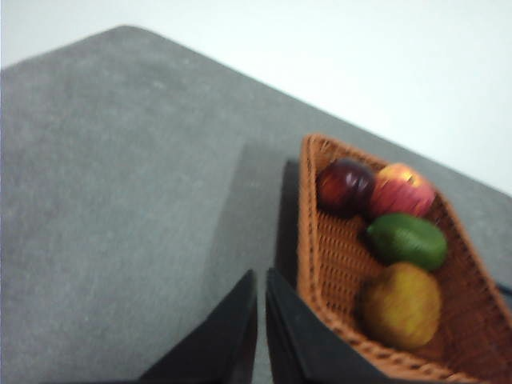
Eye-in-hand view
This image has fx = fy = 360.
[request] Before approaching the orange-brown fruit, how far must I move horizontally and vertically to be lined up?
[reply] Right by 4.1 inches; down by 4.1 inches
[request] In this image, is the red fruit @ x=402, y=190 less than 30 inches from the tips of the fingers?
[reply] Yep
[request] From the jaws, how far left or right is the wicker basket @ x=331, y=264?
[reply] Right by 2.5 inches
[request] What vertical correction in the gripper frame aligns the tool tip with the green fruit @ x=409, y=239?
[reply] Down by 3.8 inches
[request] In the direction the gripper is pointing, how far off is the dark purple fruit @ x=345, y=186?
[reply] 9.8 inches
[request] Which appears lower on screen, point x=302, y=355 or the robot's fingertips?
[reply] Point x=302, y=355
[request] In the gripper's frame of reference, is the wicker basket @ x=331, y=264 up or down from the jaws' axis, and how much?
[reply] Down by 4.5 inches
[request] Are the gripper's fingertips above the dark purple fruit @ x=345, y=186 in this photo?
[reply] Nope
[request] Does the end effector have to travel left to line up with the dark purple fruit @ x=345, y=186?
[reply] Nope
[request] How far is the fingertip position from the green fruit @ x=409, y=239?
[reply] 10.6 inches
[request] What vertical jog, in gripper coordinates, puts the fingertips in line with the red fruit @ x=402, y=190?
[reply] Down by 2.5 inches
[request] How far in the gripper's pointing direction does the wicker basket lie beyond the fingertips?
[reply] 7.6 inches
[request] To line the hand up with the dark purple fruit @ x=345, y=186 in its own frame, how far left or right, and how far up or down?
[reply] Right by 3.3 inches; down by 2.1 inches
